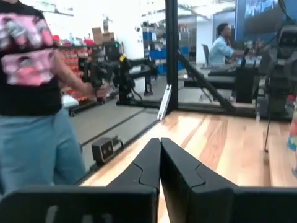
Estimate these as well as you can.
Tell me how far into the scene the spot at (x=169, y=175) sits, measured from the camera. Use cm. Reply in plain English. Around 8.1 cm.
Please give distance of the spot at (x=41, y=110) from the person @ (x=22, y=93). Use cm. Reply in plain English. 9.5 cm or so.
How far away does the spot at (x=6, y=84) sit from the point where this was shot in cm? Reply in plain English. I'd say 69.7 cm.
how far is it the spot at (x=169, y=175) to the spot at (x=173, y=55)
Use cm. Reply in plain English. 74.3 cm or so.
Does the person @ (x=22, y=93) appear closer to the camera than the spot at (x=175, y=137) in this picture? No.
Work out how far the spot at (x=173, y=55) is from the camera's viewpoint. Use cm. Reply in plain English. Close to 77.8 cm.
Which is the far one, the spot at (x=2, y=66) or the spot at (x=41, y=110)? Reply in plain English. That's the spot at (x=41, y=110).
